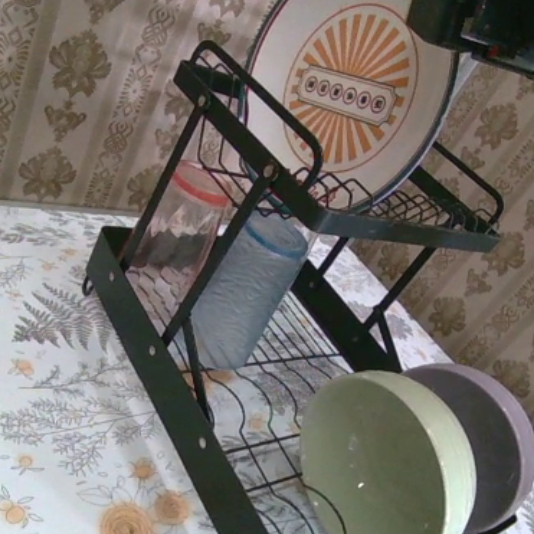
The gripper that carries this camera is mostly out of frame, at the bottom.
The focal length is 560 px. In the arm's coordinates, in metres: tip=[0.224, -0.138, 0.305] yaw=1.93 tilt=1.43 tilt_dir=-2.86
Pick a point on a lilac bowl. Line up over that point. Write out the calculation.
Lilac bowl: pixel (495, 432)
Going straight down, the gripper lands: below the image
Error right in the image: about 0.289 m
Error up in the image: about 0.263 m
Image right, in the arm's axes = (cos(yaw), sin(yaw)) = (cos(1.93), sin(1.93)) = (-0.352, 0.936)
Image up, in the arm's axes = (-sin(yaw), cos(yaw)) = (-0.936, -0.352)
Move = error right * image right + error up * image up = 0.289 * (-0.352, 0.936) + 0.263 * (-0.936, -0.352) = (-0.348, 0.178) m
Target = tip + move = (0.224, -0.138) + (-0.348, 0.178) = (-0.124, 0.040) m
Distance to move = sqrt((-0.348)^2 + 0.178^2) = 0.391 m
Lined up before moving (within 0.02 m)? 0.391 >= 0.02, so no
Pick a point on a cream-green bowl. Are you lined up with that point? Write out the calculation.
Cream-green bowl: pixel (387, 468)
Going straight down, the gripper lands: below the image
Error right in the image: about 0.225 m
Error up in the image: about 0.253 m
Image right, in the arm's axes = (cos(yaw), sin(yaw)) = (cos(1.93), sin(1.93)) = (-0.352, 0.936)
Image up, in the arm's axes = (-sin(yaw), cos(yaw)) = (-0.936, -0.352)
Move = error right * image right + error up * image up = 0.225 * (-0.352, 0.936) + 0.253 * (-0.936, -0.352) = (-0.316, 0.122) m
Target = tip + move = (0.224, -0.138) + (-0.316, 0.122) = (-0.092, -0.016) m
Distance to move = sqrt((-0.316)^2 + 0.122^2) = 0.339 m
Lined up (within 0.02 m)? 0.339 >= 0.02, so no
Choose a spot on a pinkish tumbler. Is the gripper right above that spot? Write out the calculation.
Pinkish tumbler: pixel (179, 223)
Going straight down, the gripper lands: below the image
Error right in the image: about -0.002 m
Error up in the image: about 0.400 m
Image right, in the arm's axes = (cos(yaw), sin(yaw)) = (cos(1.93), sin(1.93)) = (-0.352, 0.936)
Image up, in the arm's axes = (-sin(yaw), cos(yaw)) = (-0.936, -0.352)
Move = error right * image right + error up * image up = -0.002 * (-0.352, 0.936) + 0.400 * (-0.936, -0.352) = (-0.374, -0.143) m
Target = tip + move = (0.224, -0.138) + (-0.374, -0.143) = (-0.150, -0.281) m
Distance to move = sqrt((-0.374)^2 + (-0.143)^2) = 0.400 m
Lined up (within 0.02 m)? 0.400 >= 0.02, so no
